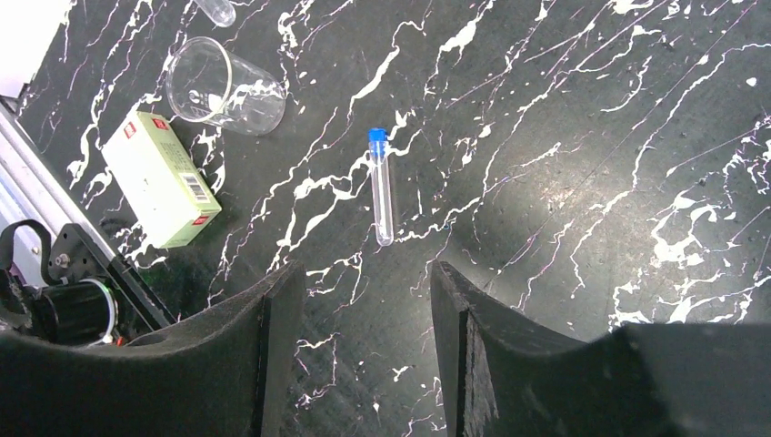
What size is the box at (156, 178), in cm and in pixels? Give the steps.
Physical size ~ 11.7 cm
Opposite edges: (122, 123), (192, 237)
Apparent size = sqrt((192 - 122)**2 + (237 - 123)**2) = 134 px
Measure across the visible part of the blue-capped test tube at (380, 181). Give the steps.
Physical size ~ 8.6 cm
Opposite edges: (377, 128), (384, 245)
Apparent size = sqrt((384 - 377)**2 + (245 - 128)**2) = 117 px
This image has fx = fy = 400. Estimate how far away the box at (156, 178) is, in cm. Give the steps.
Depth = focal length * physical size / apparent size = 400 * 11.7 / 134 = 34.9 cm
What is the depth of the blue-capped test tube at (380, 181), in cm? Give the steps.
Depth = focal length * physical size / apparent size = 400 * 8.6 / 117 = 29.4 cm
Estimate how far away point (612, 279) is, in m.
0.244
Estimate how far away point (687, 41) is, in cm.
22.8
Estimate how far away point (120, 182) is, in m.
0.345
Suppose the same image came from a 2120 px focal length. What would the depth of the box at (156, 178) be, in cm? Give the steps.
Depth = focal length * physical size / apparent size = 2120 * 11.7 / 134 = 185.1 cm
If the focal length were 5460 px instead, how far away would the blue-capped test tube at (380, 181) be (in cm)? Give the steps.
Depth = focal length * physical size / apparent size = 5460 * 8.6 / 117 = 401.3 cm
